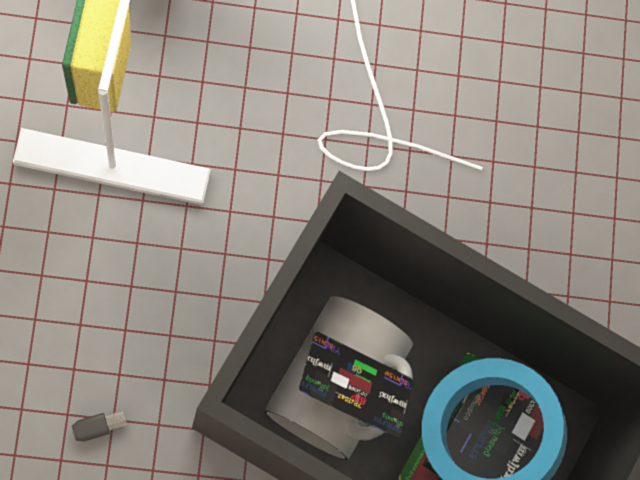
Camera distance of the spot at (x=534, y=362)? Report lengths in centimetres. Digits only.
116.2
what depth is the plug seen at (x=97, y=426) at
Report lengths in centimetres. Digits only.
111.8
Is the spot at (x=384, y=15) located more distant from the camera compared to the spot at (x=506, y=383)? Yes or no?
Yes.
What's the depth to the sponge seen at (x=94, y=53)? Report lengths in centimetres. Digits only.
99.2
